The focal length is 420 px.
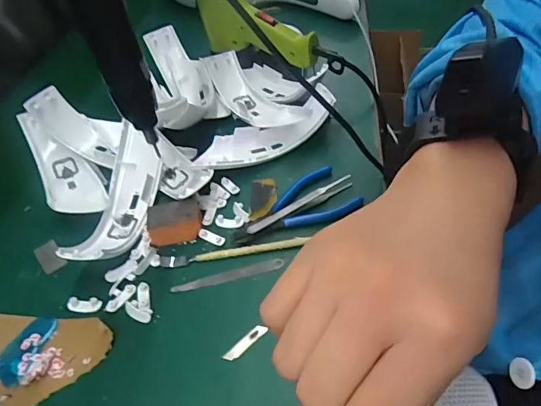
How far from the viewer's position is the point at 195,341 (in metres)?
0.349

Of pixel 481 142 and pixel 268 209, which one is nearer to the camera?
pixel 481 142

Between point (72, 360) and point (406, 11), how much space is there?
983 mm

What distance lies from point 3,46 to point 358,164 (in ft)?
2.371

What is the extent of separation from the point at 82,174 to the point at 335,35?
0.395 meters

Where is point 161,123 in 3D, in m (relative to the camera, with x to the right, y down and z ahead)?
(-0.116, -0.086, 0.463)

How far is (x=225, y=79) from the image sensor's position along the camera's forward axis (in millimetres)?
538

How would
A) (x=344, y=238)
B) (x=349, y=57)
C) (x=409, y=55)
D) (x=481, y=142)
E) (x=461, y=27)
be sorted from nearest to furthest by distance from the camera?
1. (x=344, y=238)
2. (x=481, y=142)
3. (x=461, y=27)
4. (x=349, y=57)
5. (x=409, y=55)

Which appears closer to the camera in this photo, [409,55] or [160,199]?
[160,199]

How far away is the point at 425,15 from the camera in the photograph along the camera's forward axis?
3.212 feet

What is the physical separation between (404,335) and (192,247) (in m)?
0.273

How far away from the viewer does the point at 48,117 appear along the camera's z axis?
0.483 meters

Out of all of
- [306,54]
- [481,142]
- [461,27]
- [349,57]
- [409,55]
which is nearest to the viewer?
[481,142]

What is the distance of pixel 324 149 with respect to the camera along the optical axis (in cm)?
47.3

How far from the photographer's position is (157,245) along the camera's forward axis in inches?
15.80

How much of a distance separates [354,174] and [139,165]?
237 mm

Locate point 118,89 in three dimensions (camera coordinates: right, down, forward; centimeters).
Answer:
(-11.4, -8.5, 32.7)

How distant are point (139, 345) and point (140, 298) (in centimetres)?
3.8

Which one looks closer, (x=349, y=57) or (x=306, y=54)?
(x=306, y=54)

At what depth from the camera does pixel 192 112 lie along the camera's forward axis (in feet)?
1.524

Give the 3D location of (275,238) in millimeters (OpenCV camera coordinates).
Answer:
(5, 33, 390)

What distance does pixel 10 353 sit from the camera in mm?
341

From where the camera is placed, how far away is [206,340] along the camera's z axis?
13.79 inches
